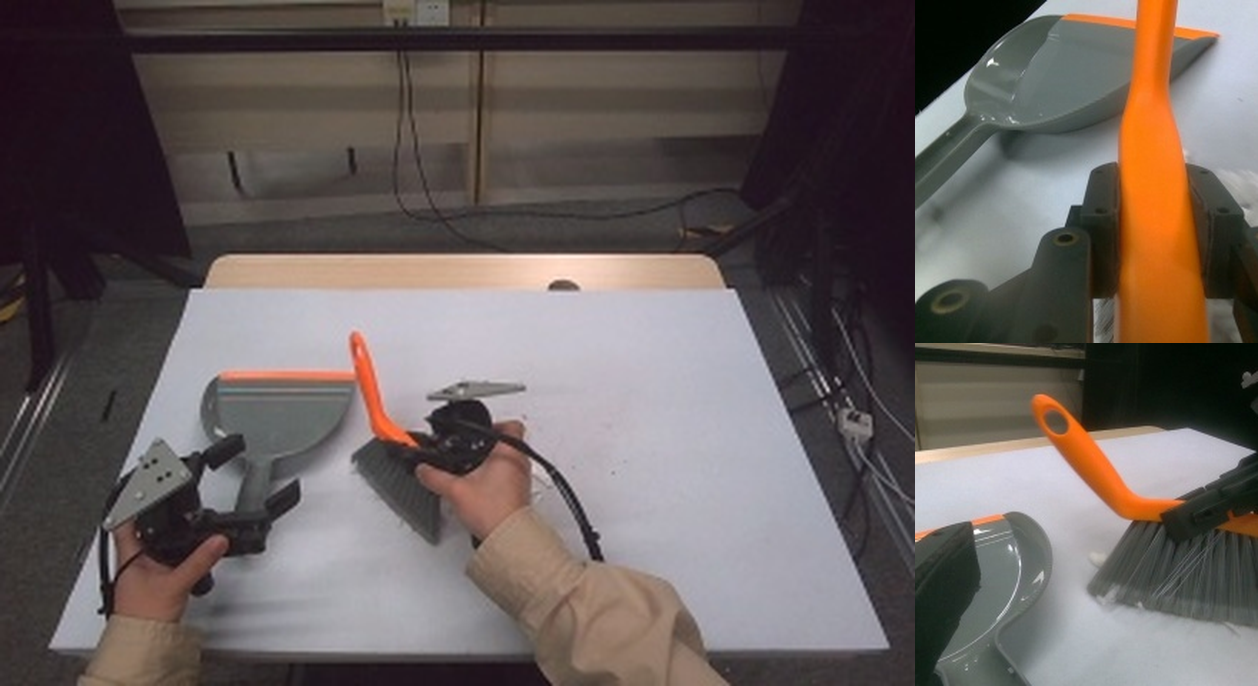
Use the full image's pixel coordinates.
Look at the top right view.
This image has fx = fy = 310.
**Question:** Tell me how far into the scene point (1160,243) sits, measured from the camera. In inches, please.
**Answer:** ~3.0 in

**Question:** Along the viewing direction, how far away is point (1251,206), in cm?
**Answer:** ~13.4 cm

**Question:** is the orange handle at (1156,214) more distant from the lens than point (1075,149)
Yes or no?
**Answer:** no

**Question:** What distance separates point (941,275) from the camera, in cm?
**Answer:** ~20.2 cm

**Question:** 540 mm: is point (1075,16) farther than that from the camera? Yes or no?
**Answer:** no

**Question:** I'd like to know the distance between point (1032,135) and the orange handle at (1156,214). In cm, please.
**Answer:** ~17.3 cm

